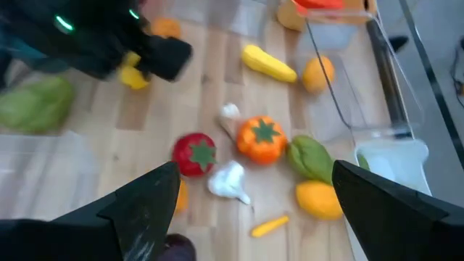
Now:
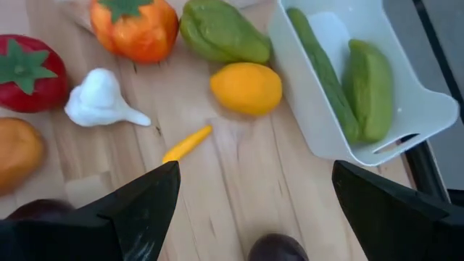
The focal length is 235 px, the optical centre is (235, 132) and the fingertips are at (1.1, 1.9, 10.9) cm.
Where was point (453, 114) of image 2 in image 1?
out of view
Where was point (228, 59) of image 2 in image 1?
[311, 177]
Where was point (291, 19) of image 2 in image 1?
[358, 161]
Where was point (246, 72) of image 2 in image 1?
[325, 190]
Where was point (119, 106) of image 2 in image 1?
[240, 188]
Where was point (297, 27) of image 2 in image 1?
[361, 164]
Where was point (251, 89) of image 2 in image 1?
[325, 202]
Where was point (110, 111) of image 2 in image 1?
[235, 190]
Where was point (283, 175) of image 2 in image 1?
out of view
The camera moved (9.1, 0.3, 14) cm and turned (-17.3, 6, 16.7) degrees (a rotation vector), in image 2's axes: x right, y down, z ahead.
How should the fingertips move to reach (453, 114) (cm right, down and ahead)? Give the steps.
In image 1: out of view, so can't triangulate
Estimated depth ≈ 23.2 cm
Right of the camera ≈ 21.8 cm
Down from the camera ≈ -1.8 cm
From the fingertips = (right, down, depth) − fingertips = (21.8, -1.8, 23.2) − (1.1, 1.9, 10.9) = (20.7, -3.7, 12.3) cm
Would closing now pinch that exact spot? no
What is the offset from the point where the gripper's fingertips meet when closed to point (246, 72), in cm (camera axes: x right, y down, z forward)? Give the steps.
In image 1: (325, 190)
Lens distortion: small
With the camera's turn undone = (325, 190) rotated by (17.3, -6, -16.7) degrees = (299, 95)
Parallax in x = 299 − 246 = 53 px
Pixels from centre = 299 − 235 = 64 px
Depth = (focal length × move right − pixels from centre × move ahead) / parallax = (235 × 9.1 − 64 × 14) / 53 = (2138.5 − 896) / 53 = 1242.5 / 53 = 23.4 cm
Right of the camera = (x − centre x) × depth / focal length = (246 − 235) × 23.4 / 235 = 1.1 cm
Down from the camera = (y − centre y) × depth / focal length = (72 − 132) × 23.4 / 235 = -6.0 cm
From the fingertips = (right, down, depth) − fingertips = (1.1, -6.0, 23.4) − (1.1, 1.9, 10.9) = (0.0, -7.9, 12.5) cm
Would closing now pinch that exact spot? no
